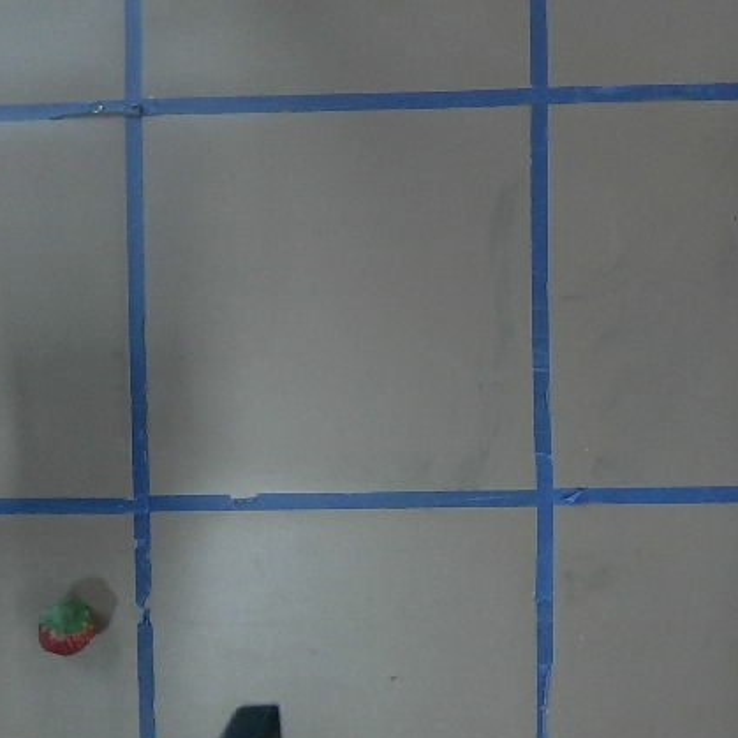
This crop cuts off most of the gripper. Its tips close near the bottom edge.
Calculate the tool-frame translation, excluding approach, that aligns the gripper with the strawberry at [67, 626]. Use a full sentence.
To line the gripper up with the strawberry at [67, 626] in its own frame, it should move 0.24 m left and 0.09 m down.

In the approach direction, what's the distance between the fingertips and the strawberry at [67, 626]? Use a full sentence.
The strawberry at [67, 626] lies ahead of the gripper tips, along the gripper axis, by 0.30 m.

